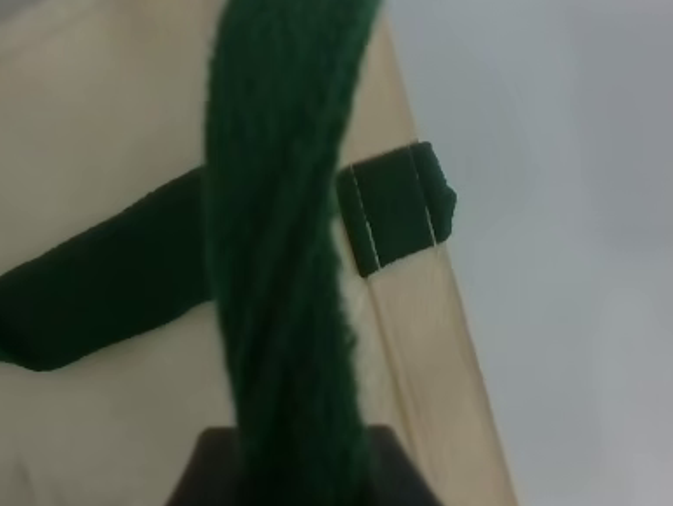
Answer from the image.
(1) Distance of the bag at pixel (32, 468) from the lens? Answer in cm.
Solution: 39.0 cm
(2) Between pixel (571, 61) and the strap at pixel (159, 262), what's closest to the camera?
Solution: the strap at pixel (159, 262)
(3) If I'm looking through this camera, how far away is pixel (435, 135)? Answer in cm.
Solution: 44.2 cm
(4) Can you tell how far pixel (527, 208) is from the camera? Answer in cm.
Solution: 44.4 cm
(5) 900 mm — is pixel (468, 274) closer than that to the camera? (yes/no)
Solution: yes
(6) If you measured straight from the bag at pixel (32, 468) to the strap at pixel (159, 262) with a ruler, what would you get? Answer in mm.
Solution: 91 mm
